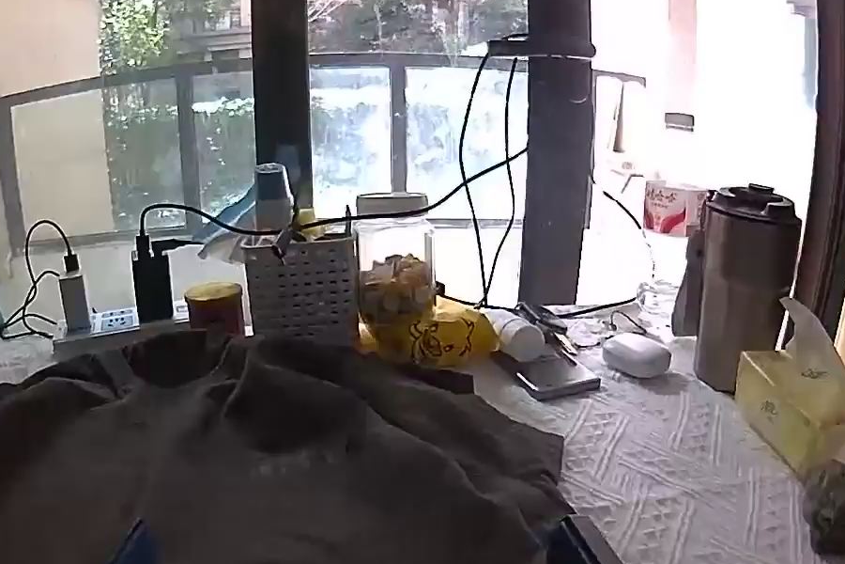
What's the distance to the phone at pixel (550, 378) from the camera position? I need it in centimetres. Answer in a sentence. From the viewpoint of this photo, the phone at pixel (550, 378) is 45.7 centimetres away.
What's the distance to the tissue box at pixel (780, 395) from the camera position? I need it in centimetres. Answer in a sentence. From the viewpoint of this photo, the tissue box at pixel (780, 395) is 32.8 centimetres away.
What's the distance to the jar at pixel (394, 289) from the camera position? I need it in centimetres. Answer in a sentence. From the viewpoint of this photo, the jar at pixel (394, 289) is 49.5 centimetres away.
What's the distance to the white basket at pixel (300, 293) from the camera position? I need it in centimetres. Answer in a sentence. From the viewpoint of this photo, the white basket at pixel (300, 293) is 49.2 centimetres away.
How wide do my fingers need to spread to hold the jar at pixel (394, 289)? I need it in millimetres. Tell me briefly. The jar at pixel (394, 289) is roughly 66 millimetres across.
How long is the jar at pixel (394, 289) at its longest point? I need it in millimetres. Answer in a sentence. Based on the photo, the length of the jar at pixel (394, 289) is estimated at 113 millimetres.
